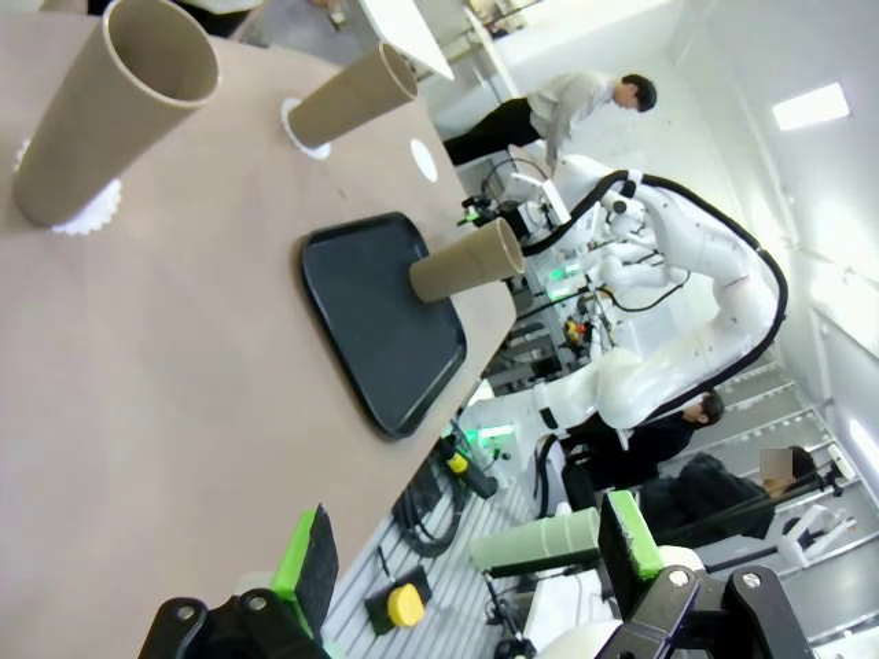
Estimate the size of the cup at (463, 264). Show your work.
Real size ≈ 17.0 cm
Edges: (411, 285), (517, 243)
Apparent size = sqrt((517 - 411)^2 + (285 - 243)^2) = 114 px
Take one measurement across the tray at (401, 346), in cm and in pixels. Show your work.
Real size ≈ 26.0 cm
Edges: (346, 225), (429, 406)
Apparent size = sqrt((429 - 346)^2 + (406 - 225)^2) = 199 px
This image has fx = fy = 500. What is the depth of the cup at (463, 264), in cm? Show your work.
Distance = focal length * real size / apparent size = 500 * 17.0 / 114 = 74.6 cm
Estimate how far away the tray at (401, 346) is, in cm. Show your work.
Distance = focal length * real size / apparent size = 500 * 26.0 / 199 = 65.3 cm
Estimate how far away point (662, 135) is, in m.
4.668
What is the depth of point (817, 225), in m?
3.019
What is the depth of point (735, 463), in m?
3.679
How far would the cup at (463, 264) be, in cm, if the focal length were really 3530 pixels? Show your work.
Distance = focal length * real size / apparent size = 3530 * 17.0 / 114 = 526.4 cm
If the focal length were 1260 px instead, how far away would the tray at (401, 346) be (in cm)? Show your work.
Distance = focal length * real size / apparent size = 1260 * 26.0 / 199 = 164.6 cm
